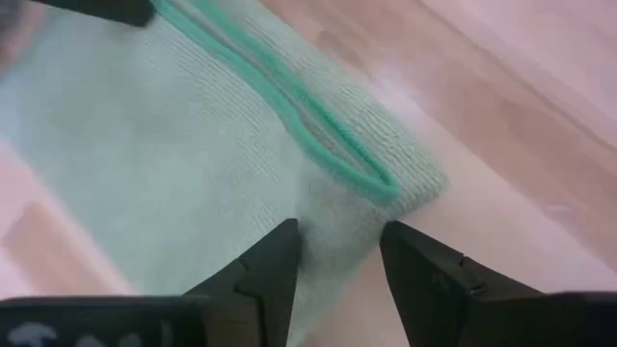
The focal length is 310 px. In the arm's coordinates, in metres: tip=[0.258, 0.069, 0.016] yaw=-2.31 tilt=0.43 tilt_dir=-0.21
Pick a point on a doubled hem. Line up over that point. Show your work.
Doubled hem: at (371, 183)
Spot straight below the gripper: (344, 221)
Offset right in the image: about 0.011 m
Offset up in the image: about 0.015 m
Image right, in the arm's axes = (cos(yaw), sin(yaw)) = (cos(-2.31), sin(-2.31)) = (-0.674, -0.739)
Image up, in the arm's axes = (-sin(yaw), cos(yaw)) = (0.739, -0.674)
Move = offset right * image right + offset up * image up = 0.011 * (-0.674, -0.739) + 0.015 * (0.739, -0.674) = (0.004, -0.018) m
Goal = tip + move = (0.258, 0.069) + (0.004, -0.018) = (0.262, 0.051) m
Length of the move = sqrt(0.004^2 + (-0.018)^2) = 0.018 m
Lined up before moving (within 0.02 m)? 0.018 < 0.02, so yes
